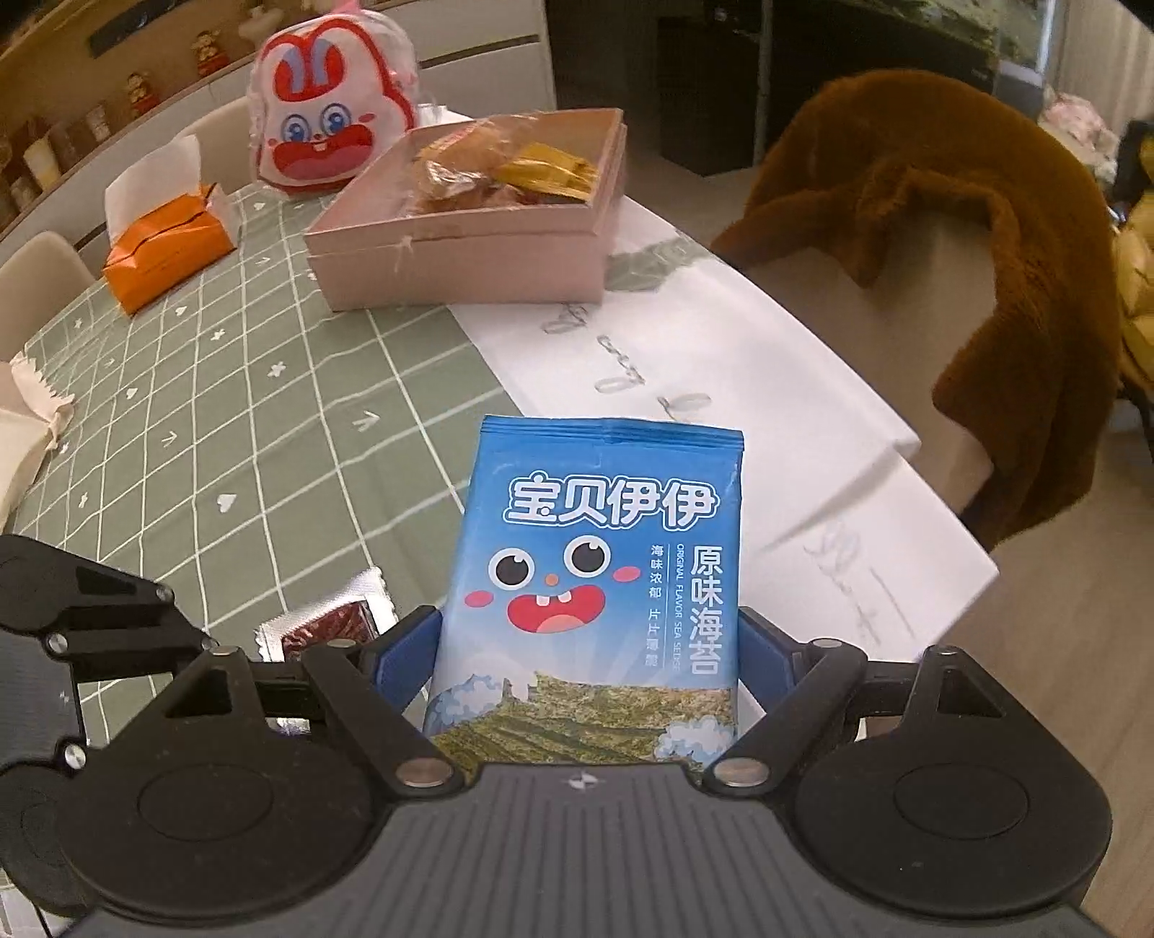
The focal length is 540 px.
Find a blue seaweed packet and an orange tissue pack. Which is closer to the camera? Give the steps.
Blue seaweed packet: at (606, 549), depth ≈ 13.6 cm
Orange tissue pack: at (166, 253), depth ≈ 40.4 cm
Compare the depths: 13.6 < 40.4
Answer: blue seaweed packet
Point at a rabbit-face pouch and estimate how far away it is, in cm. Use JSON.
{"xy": [325, 109], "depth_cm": 40.8}
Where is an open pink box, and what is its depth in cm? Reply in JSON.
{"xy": [462, 253], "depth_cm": 29.7}
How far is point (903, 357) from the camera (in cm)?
51.7
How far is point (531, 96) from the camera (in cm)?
122.2
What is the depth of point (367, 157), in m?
0.461
